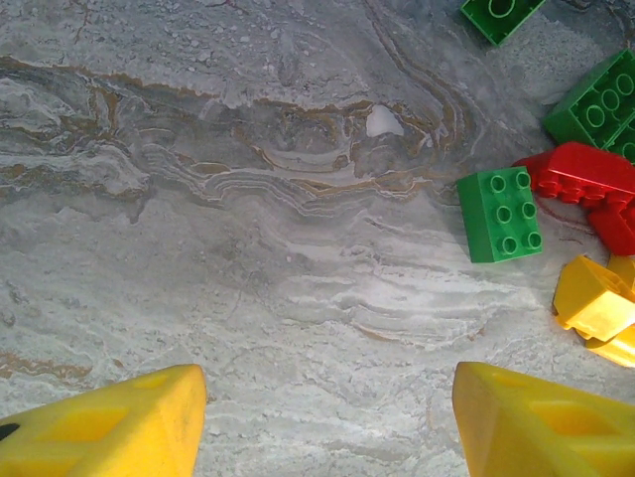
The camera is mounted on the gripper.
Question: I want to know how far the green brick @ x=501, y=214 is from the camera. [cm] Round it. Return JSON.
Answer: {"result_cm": 20}

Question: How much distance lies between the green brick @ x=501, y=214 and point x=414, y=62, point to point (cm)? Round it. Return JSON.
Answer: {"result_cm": 10}

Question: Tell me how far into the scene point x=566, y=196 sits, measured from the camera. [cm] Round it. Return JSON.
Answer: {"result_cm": 23}

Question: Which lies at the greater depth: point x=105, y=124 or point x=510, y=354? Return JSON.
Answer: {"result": "point x=510, y=354"}

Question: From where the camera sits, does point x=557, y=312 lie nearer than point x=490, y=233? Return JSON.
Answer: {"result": false}

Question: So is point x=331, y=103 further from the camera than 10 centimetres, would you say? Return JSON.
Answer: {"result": true}

